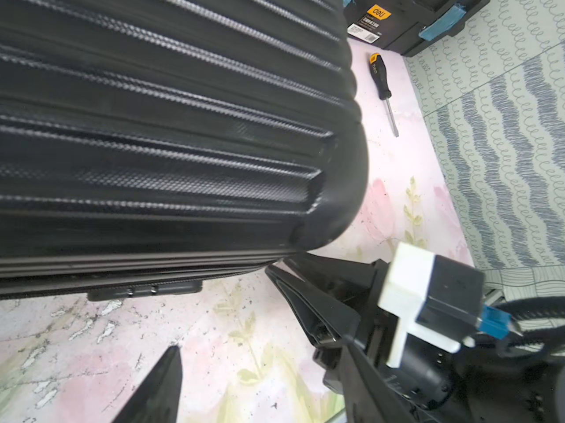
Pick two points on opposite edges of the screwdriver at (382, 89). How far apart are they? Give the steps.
Physical size ≈ 14.4 cm
Endpoints: (374, 53), (391, 129)
Apparent size = √((391 − 374)² + (129 − 53)²) = 78 px
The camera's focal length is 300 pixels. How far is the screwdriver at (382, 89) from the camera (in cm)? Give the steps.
Depth = focal length × physical size ÷ apparent size = 300 × 14.4 ÷ 78 = 55.4 cm
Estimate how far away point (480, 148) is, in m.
0.635
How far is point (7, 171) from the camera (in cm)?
7.8
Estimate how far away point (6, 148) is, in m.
0.079
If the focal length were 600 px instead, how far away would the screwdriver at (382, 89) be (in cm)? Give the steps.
Depth = focal length × physical size ÷ apparent size = 600 × 14.4 ÷ 78 = 110.8 cm
